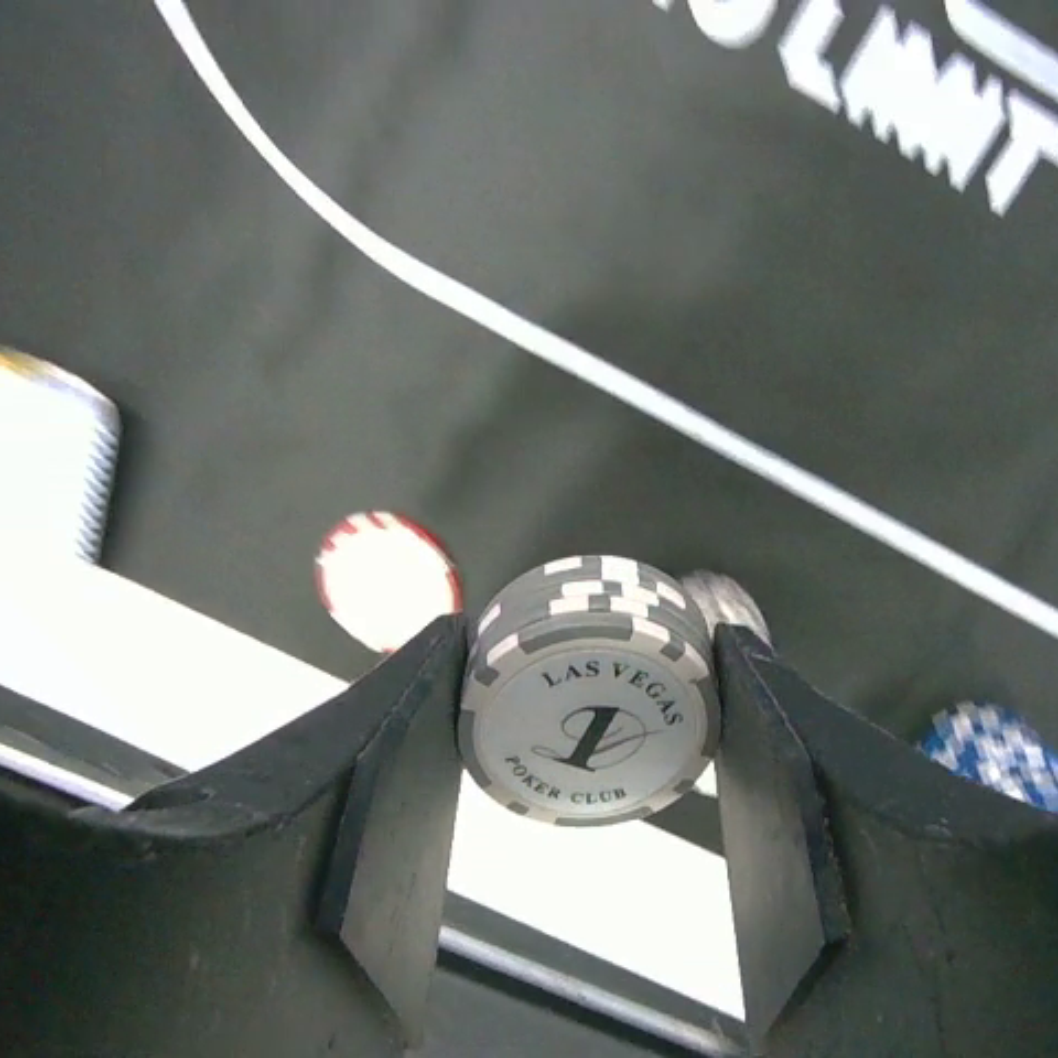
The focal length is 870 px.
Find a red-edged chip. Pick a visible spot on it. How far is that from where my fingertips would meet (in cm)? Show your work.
Where the fingertips would meet: pixel (591, 635), depth ≈ 14.9 cm
Red-edged chip: pixel (384, 574), depth ≈ 26.5 cm
Ahead = object depth - fingertip depth = 26.5 - 14.9 = 11.6 cm
Right of the fingertips ≈ -6.5 cm
Down from the fingertips ≈ -0.4 cm
Straight-line distance = √(ahead² + right² + down²) = √(11.6² + (-6.5)² + (-0.4)²) = 13.3 cm
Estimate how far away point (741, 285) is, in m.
0.243
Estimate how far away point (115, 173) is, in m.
0.236
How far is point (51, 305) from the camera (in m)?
0.247
